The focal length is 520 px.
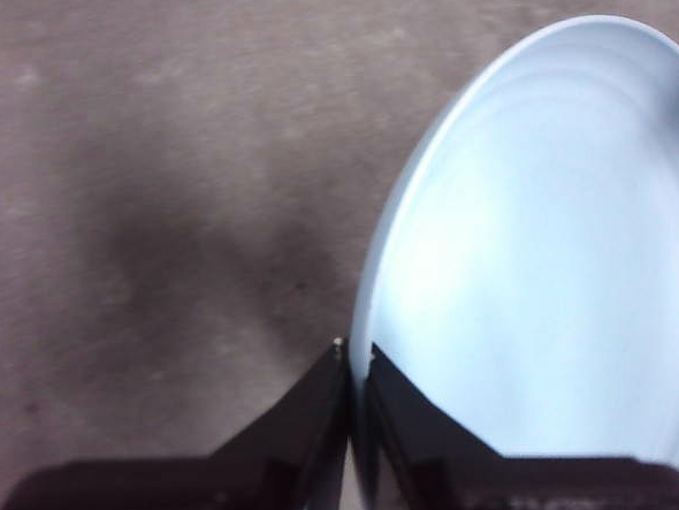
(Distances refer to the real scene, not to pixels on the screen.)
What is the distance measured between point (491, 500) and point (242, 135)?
1.055 ft

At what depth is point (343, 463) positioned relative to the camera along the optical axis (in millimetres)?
115

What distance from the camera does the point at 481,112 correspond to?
0.153m

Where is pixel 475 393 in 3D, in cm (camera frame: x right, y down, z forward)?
(4.3, 4.4, 16.6)

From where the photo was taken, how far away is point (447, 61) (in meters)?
0.410

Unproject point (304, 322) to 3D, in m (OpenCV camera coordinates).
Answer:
(-0.020, 0.039, 0.304)

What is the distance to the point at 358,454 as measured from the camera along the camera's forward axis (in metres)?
0.117

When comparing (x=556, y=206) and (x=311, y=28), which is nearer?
(x=556, y=206)

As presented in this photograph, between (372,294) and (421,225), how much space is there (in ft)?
0.143

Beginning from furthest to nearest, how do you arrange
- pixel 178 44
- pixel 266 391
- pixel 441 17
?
pixel 441 17 → pixel 178 44 → pixel 266 391

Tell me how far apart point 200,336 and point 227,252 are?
52mm

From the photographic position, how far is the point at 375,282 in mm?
112

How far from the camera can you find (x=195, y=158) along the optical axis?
1.090ft

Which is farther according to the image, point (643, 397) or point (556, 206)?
point (643, 397)

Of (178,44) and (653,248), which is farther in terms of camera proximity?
(178,44)

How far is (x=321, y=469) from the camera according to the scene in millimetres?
89

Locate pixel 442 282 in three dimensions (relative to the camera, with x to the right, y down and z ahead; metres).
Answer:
(0.031, 0.008, 0.156)

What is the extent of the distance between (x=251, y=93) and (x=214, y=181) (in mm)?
74

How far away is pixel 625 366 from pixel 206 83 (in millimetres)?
299

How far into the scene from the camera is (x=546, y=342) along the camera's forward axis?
18.4 cm

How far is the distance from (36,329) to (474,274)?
0.232 metres

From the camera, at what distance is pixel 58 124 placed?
323 mm

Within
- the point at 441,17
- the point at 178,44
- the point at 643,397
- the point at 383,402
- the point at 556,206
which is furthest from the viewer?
the point at 441,17
